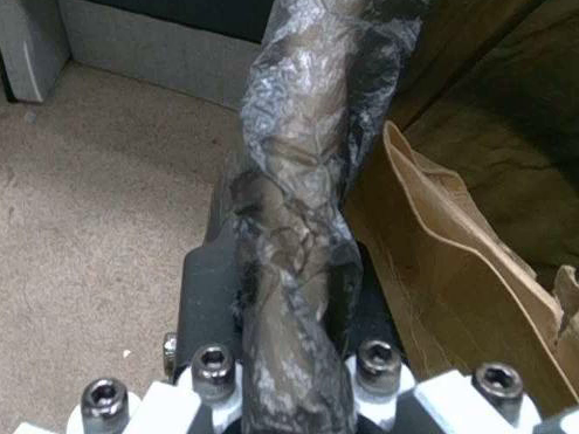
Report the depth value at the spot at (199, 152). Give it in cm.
83.5 centimetres
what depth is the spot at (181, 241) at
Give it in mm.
745 millimetres
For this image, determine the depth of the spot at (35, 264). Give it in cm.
70.5 centimetres
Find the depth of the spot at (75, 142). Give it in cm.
82.9 centimetres
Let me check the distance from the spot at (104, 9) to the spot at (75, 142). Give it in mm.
160 millimetres
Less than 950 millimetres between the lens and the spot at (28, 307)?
yes
